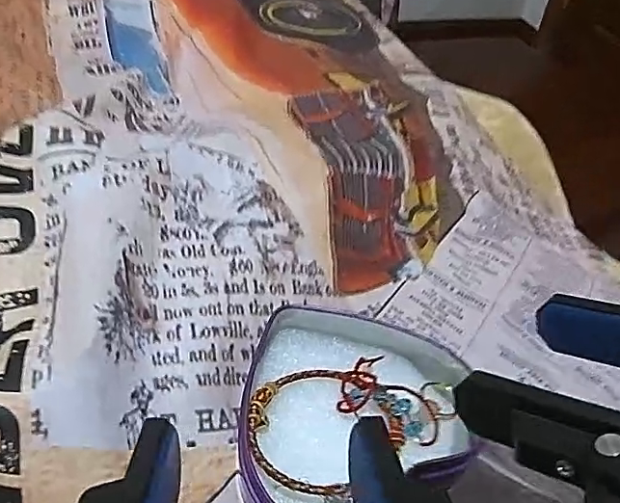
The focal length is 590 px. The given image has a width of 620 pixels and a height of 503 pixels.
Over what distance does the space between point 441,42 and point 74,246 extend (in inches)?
74.31

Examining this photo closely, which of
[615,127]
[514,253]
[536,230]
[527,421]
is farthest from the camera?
[615,127]

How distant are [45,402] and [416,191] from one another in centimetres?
26.1

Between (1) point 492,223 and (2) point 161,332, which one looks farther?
(1) point 492,223

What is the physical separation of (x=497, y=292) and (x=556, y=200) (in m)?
0.254

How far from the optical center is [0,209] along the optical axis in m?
0.254

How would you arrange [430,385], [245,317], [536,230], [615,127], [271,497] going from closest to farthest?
[271,497] → [430,385] → [245,317] → [536,230] → [615,127]

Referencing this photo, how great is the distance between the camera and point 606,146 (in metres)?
1.631

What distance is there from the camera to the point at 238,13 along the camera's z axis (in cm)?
56.2

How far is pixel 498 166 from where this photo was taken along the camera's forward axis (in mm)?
428

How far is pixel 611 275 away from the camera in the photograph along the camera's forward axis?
342 millimetres

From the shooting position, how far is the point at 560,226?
0.387 meters

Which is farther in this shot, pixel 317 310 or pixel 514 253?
pixel 514 253

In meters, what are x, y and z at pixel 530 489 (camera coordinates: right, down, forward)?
(0.095, 0.099, 0.223)

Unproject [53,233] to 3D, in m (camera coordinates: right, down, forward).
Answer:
(-0.117, -0.009, 0.255)

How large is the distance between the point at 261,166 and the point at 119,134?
0.275 ft

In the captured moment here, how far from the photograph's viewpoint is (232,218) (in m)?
0.294

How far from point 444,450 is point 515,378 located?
0.072 m

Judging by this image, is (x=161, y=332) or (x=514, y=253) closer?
(x=161, y=332)

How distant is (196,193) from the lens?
29.8cm

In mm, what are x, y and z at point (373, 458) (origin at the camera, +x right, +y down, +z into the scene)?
(13, 39, 108)

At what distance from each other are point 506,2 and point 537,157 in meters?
1.731

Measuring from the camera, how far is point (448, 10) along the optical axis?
1.834 m
